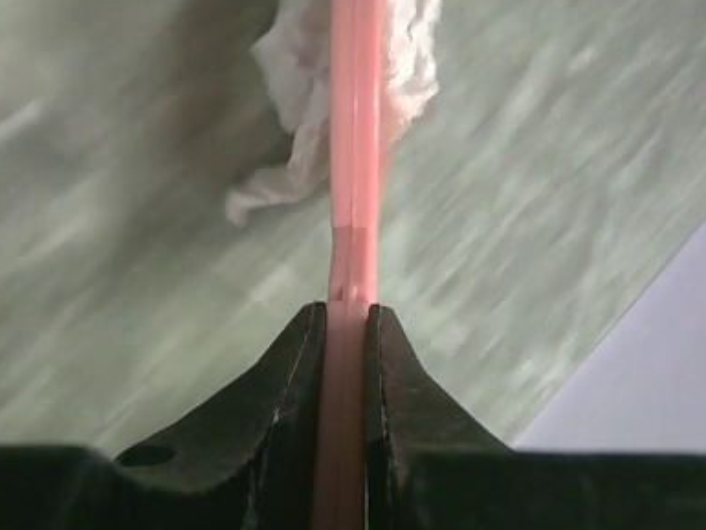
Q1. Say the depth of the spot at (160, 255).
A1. 250 mm from the camera.

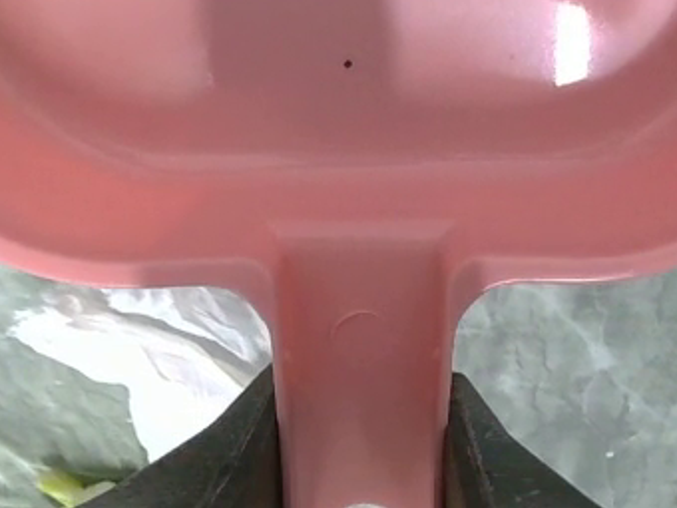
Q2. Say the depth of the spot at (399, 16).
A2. 124 mm from the camera.

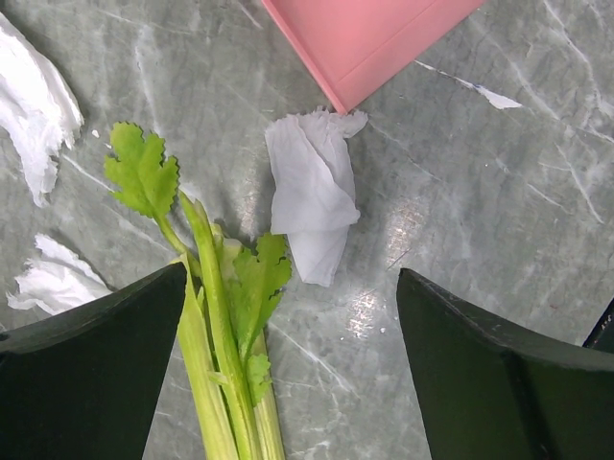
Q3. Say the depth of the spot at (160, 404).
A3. 258 mm from the camera.

